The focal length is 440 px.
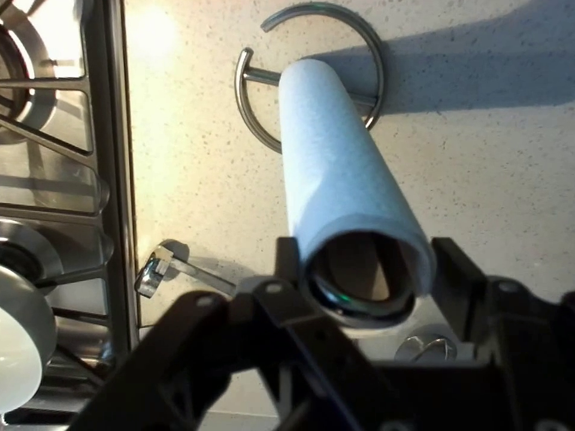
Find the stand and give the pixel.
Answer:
(321,8)

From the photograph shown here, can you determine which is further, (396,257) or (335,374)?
(396,257)

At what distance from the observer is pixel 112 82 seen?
383 mm

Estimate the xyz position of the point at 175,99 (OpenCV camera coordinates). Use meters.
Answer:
(-0.104, -0.107, 0.405)

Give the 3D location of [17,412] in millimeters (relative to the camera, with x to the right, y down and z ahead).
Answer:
(-328, 240, 529)

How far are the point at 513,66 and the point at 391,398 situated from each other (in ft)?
1.318

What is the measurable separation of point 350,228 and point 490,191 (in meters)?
0.368

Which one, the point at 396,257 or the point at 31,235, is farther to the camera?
the point at 31,235

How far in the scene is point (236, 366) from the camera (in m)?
0.119

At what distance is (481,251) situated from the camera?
1.613 ft

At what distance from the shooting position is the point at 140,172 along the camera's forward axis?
1.445 ft

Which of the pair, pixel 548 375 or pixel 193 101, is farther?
pixel 193 101

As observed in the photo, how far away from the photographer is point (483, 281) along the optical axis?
13.0 cm

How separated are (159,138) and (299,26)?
166 mm

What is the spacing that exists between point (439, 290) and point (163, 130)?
333mm

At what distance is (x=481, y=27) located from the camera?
1.238 ft

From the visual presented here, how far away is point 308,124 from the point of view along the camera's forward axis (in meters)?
0.224

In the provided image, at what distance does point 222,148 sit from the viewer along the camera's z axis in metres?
0.430
